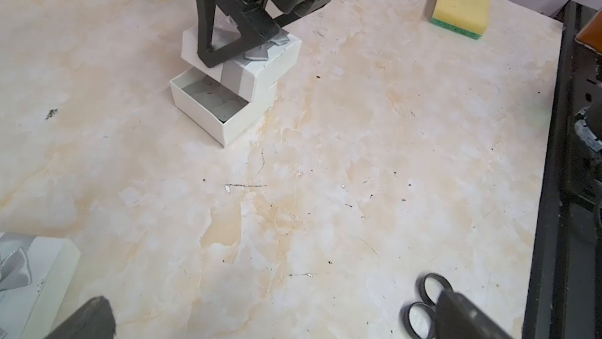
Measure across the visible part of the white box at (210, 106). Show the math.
Real size ~ 8.4 cm
Edges: (174, 100), (260, 116)
Apparent size = sqrt((260 - 174)**2 + (116 - 100)**2) = 87 px
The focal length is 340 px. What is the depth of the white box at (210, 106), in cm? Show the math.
Depth = focal length * real size / apparent size = 340 * 8.4 / 87 = 32.8 cm
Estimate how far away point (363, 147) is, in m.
0.33
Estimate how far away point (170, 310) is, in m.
0.23
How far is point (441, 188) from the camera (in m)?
0.31
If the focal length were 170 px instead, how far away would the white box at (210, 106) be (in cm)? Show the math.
Depth = focal length * real size / apparent size = 170 * 8.4 / 87 = 16.4 cm
